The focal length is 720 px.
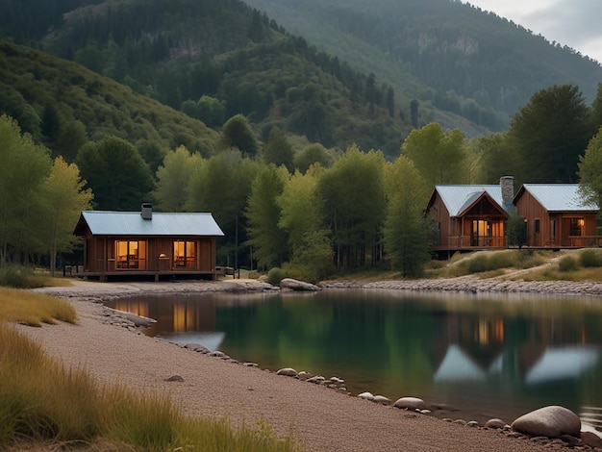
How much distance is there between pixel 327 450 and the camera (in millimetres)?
7758

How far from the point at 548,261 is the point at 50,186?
31552mm

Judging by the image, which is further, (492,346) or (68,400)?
(492,346)

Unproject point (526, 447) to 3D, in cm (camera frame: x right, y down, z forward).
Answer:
(292, 287, 929)

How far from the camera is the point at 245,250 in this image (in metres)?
63.6

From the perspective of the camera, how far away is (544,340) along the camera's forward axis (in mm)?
20984

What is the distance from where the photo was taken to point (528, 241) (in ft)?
168

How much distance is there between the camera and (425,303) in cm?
3344

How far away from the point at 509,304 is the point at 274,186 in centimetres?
2743

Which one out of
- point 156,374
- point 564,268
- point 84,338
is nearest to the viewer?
point 156,374

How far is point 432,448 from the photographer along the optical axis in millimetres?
8586

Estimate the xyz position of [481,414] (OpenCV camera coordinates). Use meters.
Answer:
(2.97, 3.09, 11.82)

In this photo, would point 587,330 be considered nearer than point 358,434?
No

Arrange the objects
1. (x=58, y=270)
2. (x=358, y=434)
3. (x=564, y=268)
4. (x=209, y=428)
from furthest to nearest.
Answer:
(x=58, y=270)
(x=564, y=268)
(x=358, y=434)
(x=209, y=428)

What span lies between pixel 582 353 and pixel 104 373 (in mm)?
12679

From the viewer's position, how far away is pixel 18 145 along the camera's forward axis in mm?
45844

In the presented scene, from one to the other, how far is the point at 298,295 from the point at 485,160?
3430 cm

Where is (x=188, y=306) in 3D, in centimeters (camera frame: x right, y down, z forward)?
(-510, 362, 3244)

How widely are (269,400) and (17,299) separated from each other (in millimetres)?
12107

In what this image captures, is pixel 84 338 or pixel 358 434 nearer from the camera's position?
pixel 358 434

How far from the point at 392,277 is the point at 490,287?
32.3 ft

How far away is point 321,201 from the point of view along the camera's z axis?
5359 centimetres

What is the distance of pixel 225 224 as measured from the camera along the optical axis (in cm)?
6188
